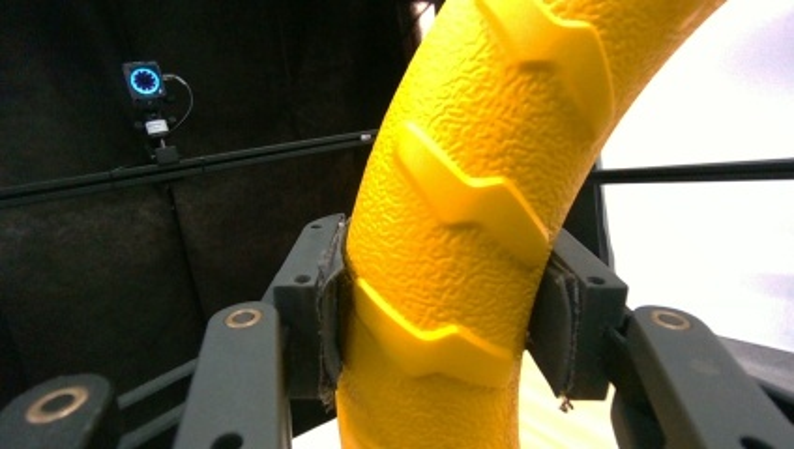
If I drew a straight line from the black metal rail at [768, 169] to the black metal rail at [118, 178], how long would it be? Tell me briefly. Looks like 1372 mm.
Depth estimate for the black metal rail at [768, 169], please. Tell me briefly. It's 829 mm away.
